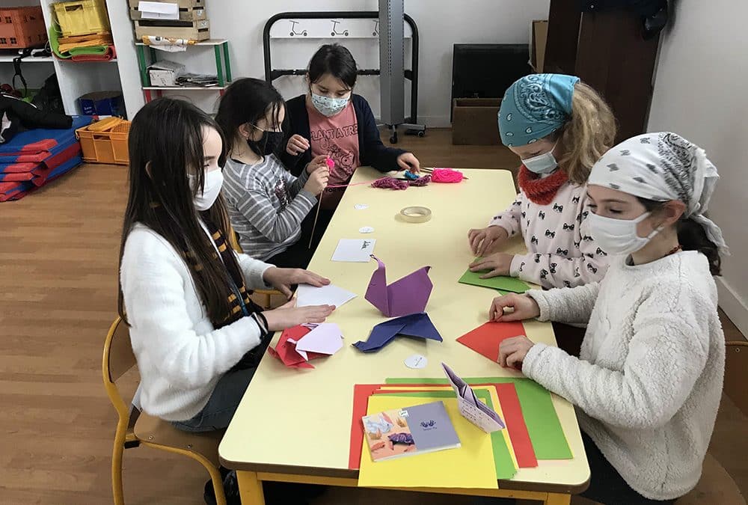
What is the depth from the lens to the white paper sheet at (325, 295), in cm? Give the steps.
Edge pixels: (295, 294), (355, 296)
Real size across the view ≈ 14.2 cm
Size in the image = √((355 - 295)² + (296 - 294)²) = 60 px
Focal length ≈ 600 px
Distance = focal length · real size / size in the image = 600 · 14.2 / 60 = 142.0 cm
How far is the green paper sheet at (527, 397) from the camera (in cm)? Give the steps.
Edge pixels: (405, 378), (567, 459)
Real size across the view ≈ 30.9 cm
Size in the image = √((567 - 405)² + (459 - 378)²) = 181 px
Distance = focal length · real size / size in the image = 600 · 30.9 / 181 = 102.4 cm
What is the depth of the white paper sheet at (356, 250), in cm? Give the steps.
Edge pixels: (334, 250), (373, 250)
Real size across the view ≈ 10.6 cm
Size in the image = 373 - 334 = 39 px
Distance = focal length · real size / size in the image = 600 · 10.6 / 39 = 163.1 cm
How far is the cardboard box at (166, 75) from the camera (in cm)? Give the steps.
Edge pixels: (147, 72), (184, 72)
Real size across the view ≈ 29.6 cm
Size in the image = 184 - 147 = 37 px
Distance = focal length · real size / size in the image = 600 · 29.6 / 37 = 480.0 cm
